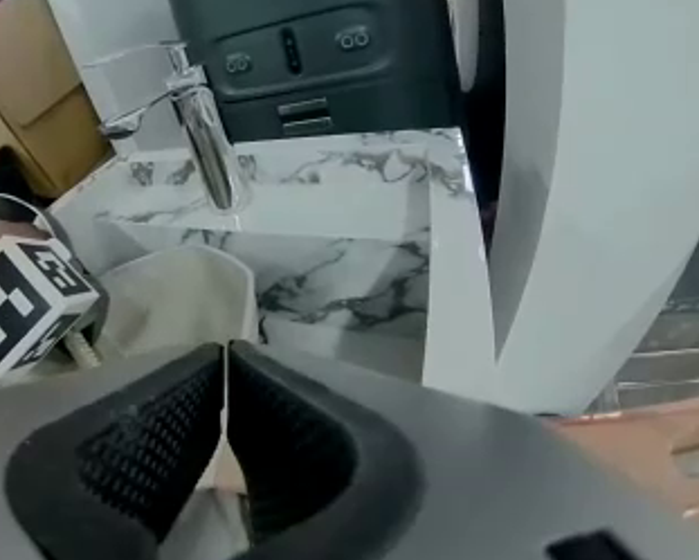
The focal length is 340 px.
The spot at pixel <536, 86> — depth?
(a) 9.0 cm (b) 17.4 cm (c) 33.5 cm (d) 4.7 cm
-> (c)
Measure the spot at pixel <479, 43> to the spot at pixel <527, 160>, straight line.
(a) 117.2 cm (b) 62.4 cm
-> (b)
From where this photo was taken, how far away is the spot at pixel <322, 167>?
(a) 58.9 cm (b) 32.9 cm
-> (b)
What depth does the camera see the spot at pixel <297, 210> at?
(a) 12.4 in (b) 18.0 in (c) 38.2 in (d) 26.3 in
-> (a)
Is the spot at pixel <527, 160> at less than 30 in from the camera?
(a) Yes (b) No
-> (a)
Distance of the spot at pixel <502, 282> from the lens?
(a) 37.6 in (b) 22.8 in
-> (b)
